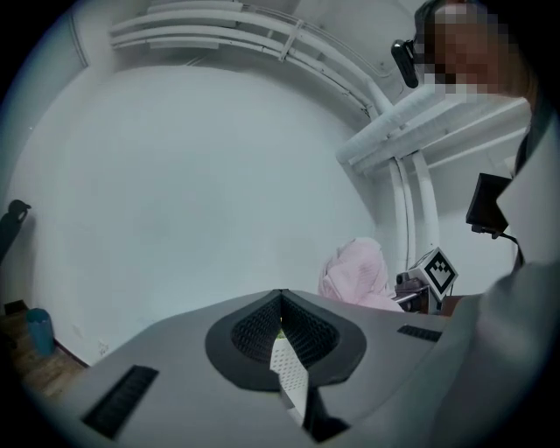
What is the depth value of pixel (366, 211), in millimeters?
1033 millimetres.
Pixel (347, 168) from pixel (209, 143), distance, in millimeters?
1023 millimetres.
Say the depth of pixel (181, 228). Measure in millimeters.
497 millimetres.
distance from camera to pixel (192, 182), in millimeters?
534 millimetres.
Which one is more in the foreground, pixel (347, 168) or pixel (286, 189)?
Pixel (286, 189).
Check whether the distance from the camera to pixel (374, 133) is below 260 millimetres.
No.
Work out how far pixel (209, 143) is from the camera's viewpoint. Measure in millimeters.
580 millimetres.
